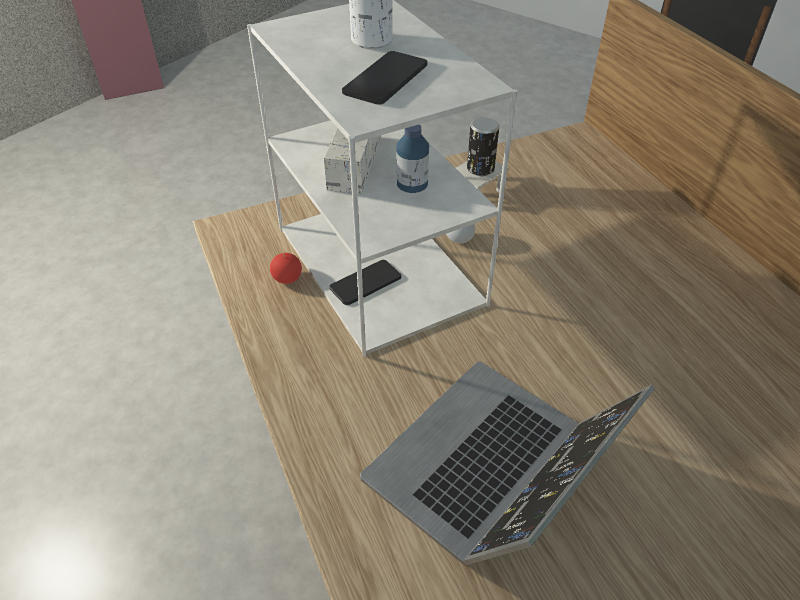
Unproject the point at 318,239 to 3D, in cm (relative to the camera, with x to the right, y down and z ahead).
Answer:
(-18.3, -13.6, 154.4)

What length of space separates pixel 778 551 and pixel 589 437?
1.092ft

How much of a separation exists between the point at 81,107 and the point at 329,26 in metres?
3.002

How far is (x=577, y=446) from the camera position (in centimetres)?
105.7

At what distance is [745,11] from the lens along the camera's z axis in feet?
8.884

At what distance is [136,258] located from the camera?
285.5 centimetres

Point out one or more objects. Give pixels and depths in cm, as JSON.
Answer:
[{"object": "phone", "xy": [371, 281], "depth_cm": 143.5}, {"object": "can", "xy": [482, 146], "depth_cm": 156.2}]

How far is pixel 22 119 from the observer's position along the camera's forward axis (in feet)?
11.589

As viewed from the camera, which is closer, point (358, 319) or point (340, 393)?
point (340, 393)

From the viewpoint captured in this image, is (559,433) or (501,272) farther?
(501,272)

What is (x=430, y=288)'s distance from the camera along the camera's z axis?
1432 millimetres

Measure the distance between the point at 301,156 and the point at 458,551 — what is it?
79.1 cm

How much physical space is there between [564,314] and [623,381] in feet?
0.621

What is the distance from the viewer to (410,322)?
53.70 inches

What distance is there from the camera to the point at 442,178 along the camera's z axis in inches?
51.54

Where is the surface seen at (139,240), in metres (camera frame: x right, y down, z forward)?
(-1.111, -0.254, 2.936)

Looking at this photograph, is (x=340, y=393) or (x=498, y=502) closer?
(x=498, y=502)

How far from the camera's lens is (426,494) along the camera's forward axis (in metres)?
1.097
